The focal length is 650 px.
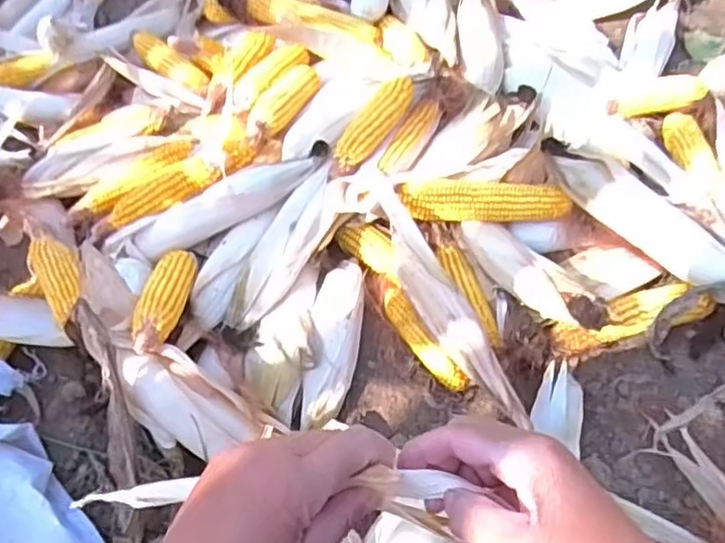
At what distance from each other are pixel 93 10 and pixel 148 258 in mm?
603

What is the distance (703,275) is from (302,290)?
450 millimetres

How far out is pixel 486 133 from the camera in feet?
2.591

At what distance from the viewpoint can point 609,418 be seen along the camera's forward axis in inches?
27.40

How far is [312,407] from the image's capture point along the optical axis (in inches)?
27.49

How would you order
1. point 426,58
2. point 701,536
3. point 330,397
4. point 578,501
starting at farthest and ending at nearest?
point 426,58 > point 330,397 > point 701,536 > point 578,501

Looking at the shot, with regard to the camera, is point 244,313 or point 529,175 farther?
point 529,175

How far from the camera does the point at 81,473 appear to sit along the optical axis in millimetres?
671

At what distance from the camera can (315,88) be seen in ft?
2.857

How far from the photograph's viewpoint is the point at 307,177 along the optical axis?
2.515 ft

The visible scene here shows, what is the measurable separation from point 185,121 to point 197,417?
43.7cm

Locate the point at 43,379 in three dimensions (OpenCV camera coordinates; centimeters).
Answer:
(-35.5, 12.0, 72.2)

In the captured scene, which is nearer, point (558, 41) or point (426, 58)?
point (426, 58)

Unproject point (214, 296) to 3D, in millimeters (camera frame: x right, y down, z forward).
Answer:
(-164, 28, 719)

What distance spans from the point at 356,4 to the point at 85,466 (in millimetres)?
744

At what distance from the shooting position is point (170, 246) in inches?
29.49

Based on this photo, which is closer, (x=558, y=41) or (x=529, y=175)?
(x=529, y=175)

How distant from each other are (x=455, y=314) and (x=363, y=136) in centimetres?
23.5

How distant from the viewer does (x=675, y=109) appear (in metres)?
0.916

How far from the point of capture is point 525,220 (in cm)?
77.3

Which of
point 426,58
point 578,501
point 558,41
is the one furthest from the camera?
point 558,41

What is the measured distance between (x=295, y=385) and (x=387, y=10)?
62.3cm

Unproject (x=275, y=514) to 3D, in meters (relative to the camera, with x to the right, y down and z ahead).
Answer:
(-0.038, 0.107, 0.286)
